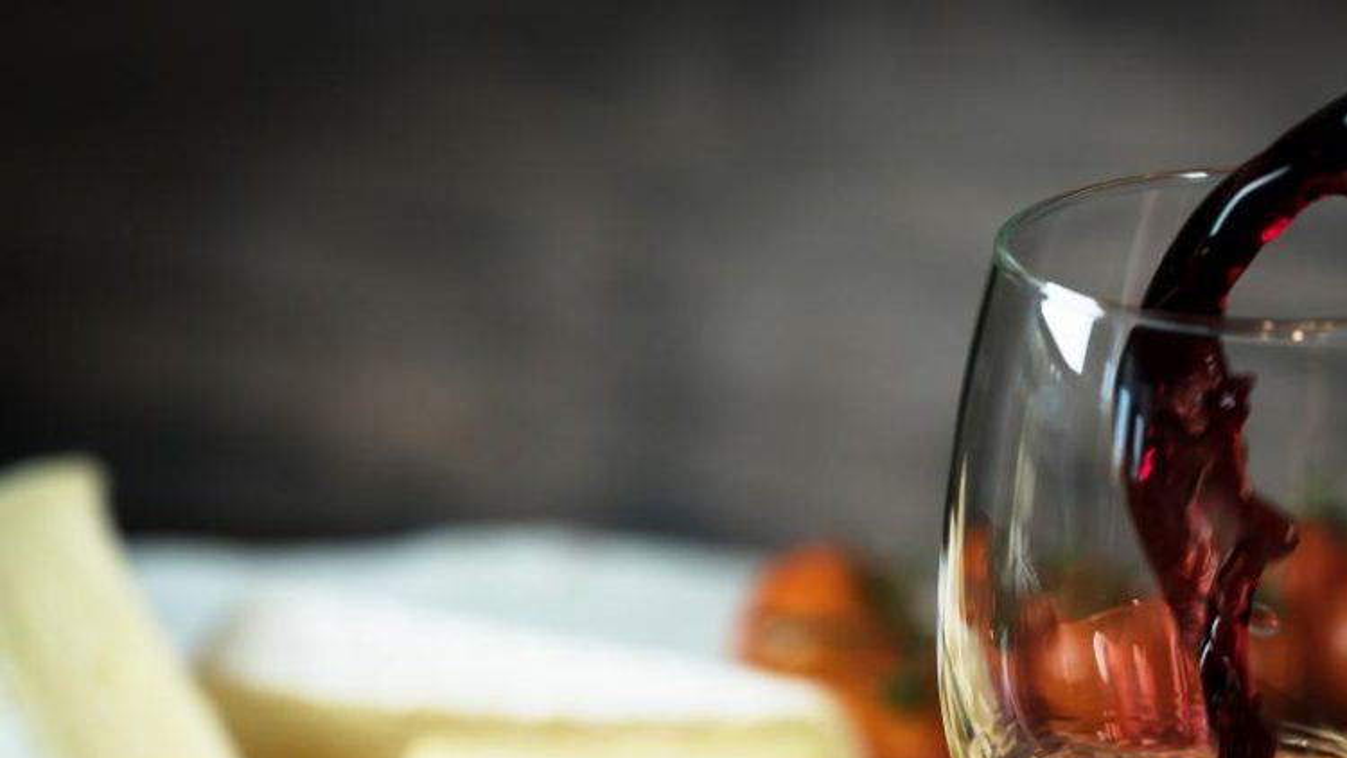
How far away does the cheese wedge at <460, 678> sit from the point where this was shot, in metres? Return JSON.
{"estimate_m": 0.583}

